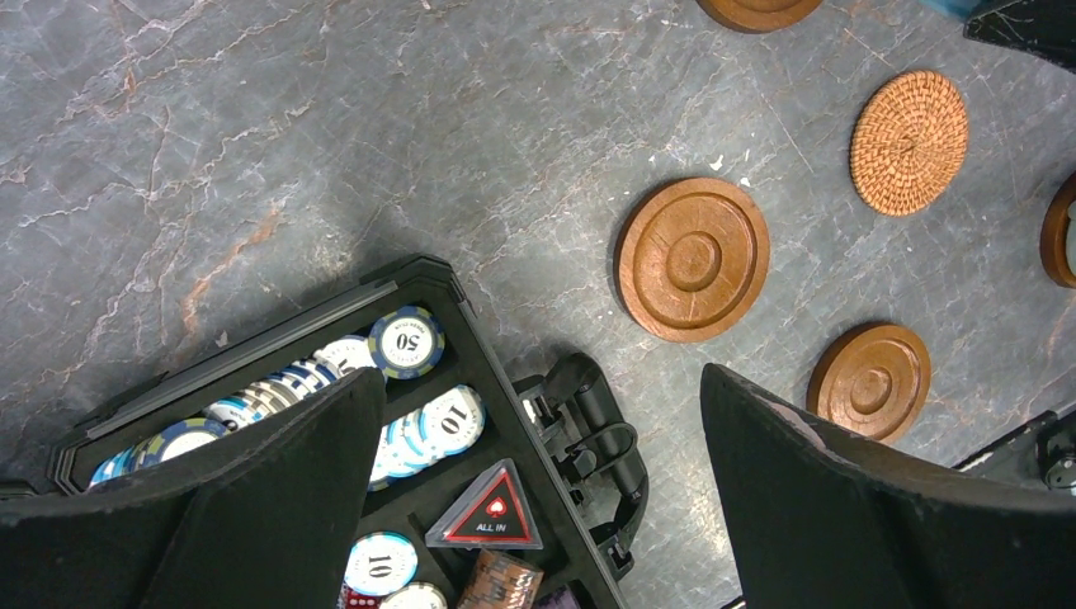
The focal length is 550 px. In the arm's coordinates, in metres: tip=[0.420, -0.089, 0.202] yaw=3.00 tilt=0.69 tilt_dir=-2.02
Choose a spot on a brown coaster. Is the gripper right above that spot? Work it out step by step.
Brown coaster: pixel (693, 254)
Going straight down, the gripper lands at: (467, 267)
Offset right in the picture ≈ 0.147 m
Offset up in the picture ≈ 0.002 m
Picture right, in the arm's axes = (cos(yaw), sin(yaw)) = (cos(3.00), sin(3.00)) = (-0.990, 0.141)
Picture up, in the arm's axes = (-sin(yaw), cos(yaw)) = (-0.141, -0.990)
Move = offset right · picture right + offset up · picture up = 0.147 · (-0.990, 0.141) + 0.002 · (-0.141, -0.990) = (-0.146, 0.019) m
New position = tip + move = (0.420, -0.089) + (-0.146, 0.019) = (0.274, -0.070) m
Length of the move = √((-0.146)² + 0.019²) = 0.147 m
Lined up (within 0.02 m)? 0.147 ≥ 0.02, so no
